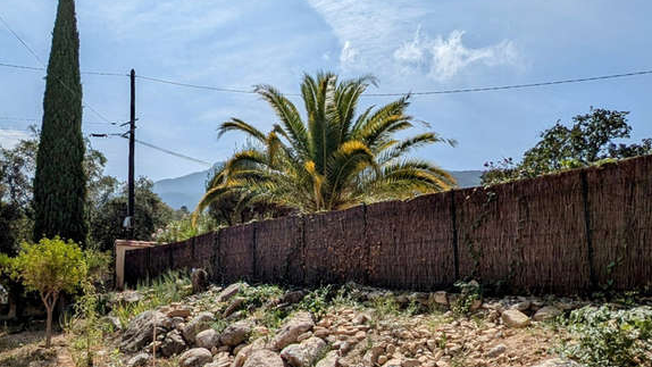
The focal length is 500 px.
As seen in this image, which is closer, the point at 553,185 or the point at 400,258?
the point at 553,185

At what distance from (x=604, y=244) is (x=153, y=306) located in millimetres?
7259

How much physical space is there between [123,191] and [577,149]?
18.7m

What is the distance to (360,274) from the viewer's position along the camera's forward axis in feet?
23.4

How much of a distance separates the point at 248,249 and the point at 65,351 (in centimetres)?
379

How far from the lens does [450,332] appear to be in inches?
191

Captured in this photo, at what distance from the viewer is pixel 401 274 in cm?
665

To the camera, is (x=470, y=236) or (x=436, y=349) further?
(x=470, y=236)

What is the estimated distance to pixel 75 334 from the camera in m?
8.45

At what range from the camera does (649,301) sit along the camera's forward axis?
4.52 m

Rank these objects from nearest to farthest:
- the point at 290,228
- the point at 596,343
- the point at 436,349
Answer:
the point at 596,343
the point at 436,349
the point at 290,228

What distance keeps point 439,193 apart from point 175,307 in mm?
4663

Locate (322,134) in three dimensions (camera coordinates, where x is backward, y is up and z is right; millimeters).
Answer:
(-10565, 974, -199)

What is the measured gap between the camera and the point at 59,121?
13702 mm

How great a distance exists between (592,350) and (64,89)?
14.6m

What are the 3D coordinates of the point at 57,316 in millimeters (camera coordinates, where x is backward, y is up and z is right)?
(-11184, -3314, -6727)

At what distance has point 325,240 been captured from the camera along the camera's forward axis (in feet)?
25.7

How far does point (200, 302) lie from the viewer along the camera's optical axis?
27.6 feet

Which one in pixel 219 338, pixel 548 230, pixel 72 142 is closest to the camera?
pixel 548 230

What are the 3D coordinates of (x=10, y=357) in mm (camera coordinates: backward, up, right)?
(-7256, -2879, -5236)

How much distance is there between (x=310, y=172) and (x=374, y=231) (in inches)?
128

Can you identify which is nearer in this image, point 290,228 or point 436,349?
point 436,349

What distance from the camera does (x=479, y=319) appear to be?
5.00 m
